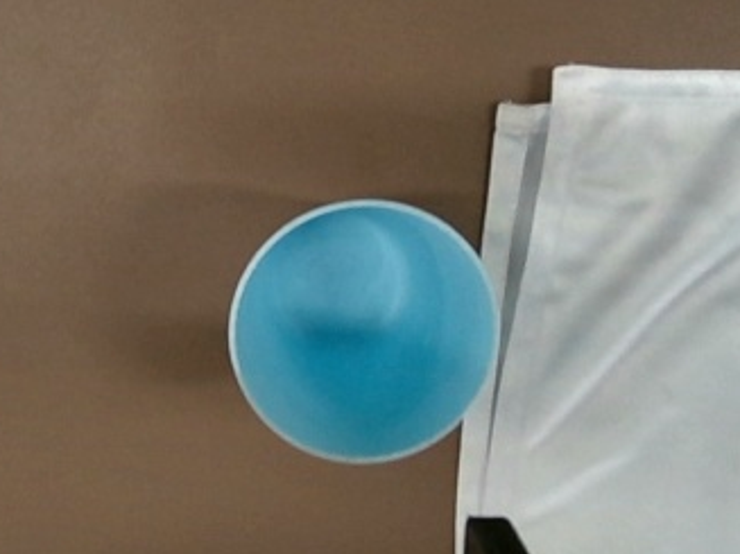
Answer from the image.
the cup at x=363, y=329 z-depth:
33.6 centimetres
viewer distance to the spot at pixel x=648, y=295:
34.6 centimetres
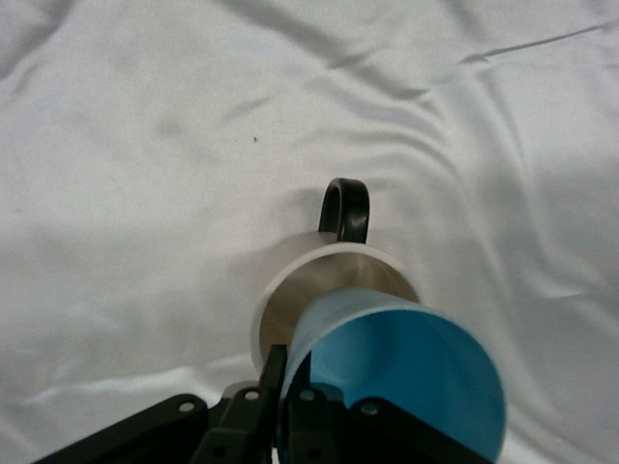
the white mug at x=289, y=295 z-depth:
24.2 centimetres
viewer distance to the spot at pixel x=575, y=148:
28.5 centimetres
